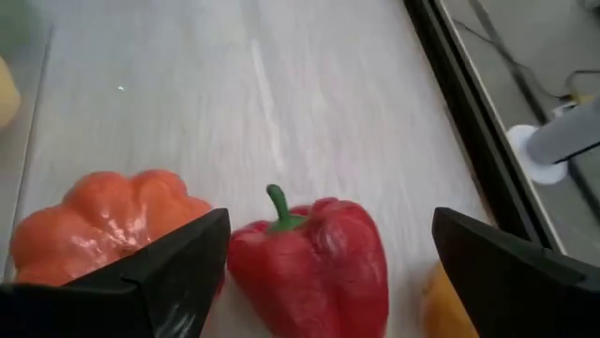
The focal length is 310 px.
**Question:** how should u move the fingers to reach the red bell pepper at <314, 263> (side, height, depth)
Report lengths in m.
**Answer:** The hand-frame displacement from the fingertips to the red bell pepper at <314, 263> is 0.01 m left, 0.02 m down and 0.00 m forward.

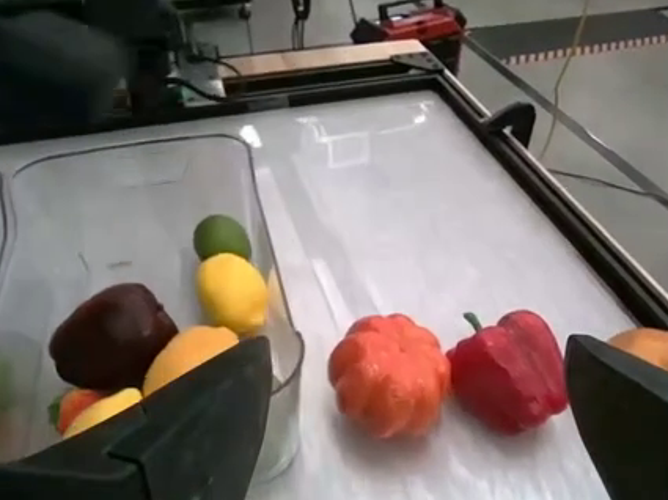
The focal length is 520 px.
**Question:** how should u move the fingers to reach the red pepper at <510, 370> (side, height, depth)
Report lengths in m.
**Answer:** The hand-frame displacement from the fingertips to the red pepper at <510, 370> is 0.08 m right, 0.11 m down and 0.18 m forward.

